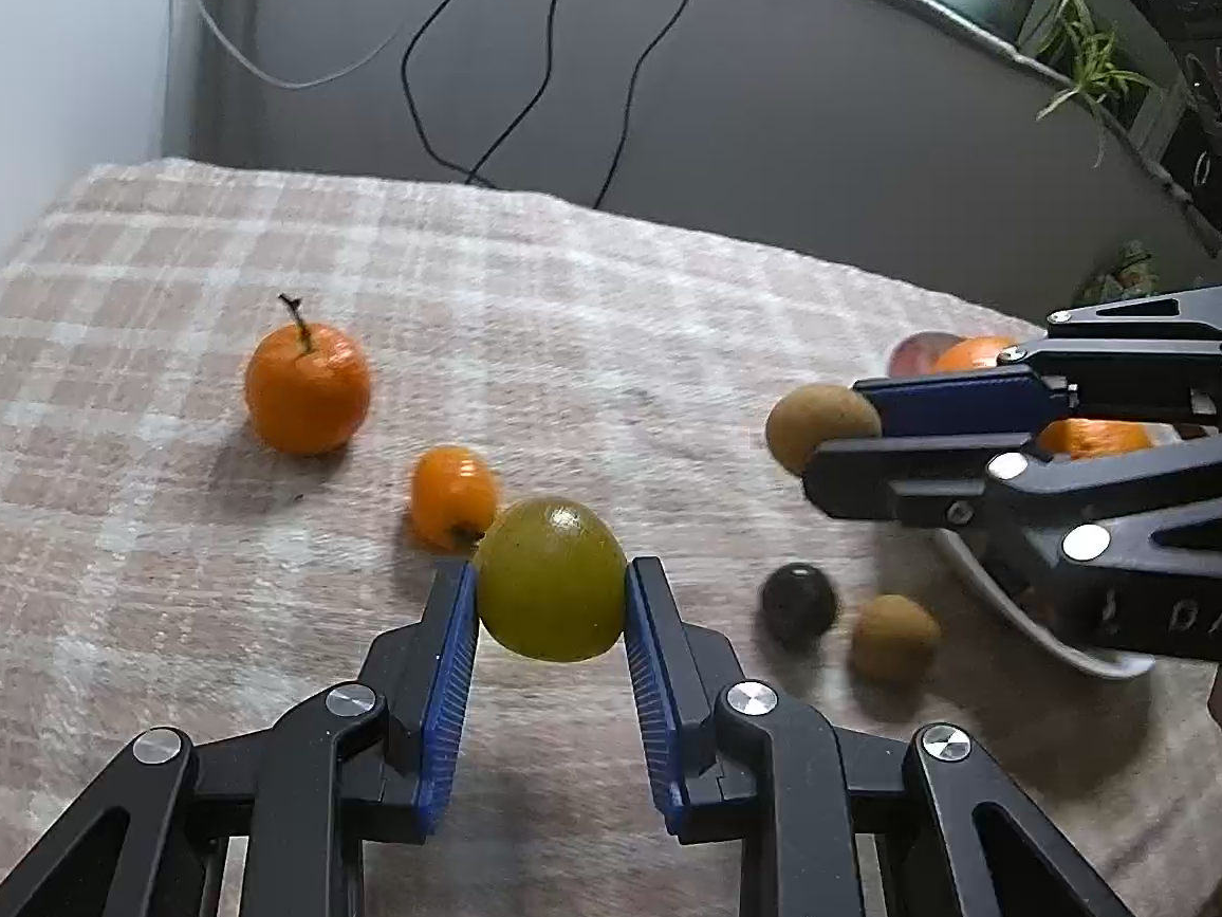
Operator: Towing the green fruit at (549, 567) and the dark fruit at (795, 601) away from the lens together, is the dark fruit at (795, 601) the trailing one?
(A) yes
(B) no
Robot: B
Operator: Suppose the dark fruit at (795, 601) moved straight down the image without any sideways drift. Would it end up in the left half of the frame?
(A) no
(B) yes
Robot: A
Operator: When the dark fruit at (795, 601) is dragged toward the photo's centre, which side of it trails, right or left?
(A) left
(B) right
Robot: B
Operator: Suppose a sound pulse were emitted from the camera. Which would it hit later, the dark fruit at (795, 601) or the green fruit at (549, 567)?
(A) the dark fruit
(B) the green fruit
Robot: A
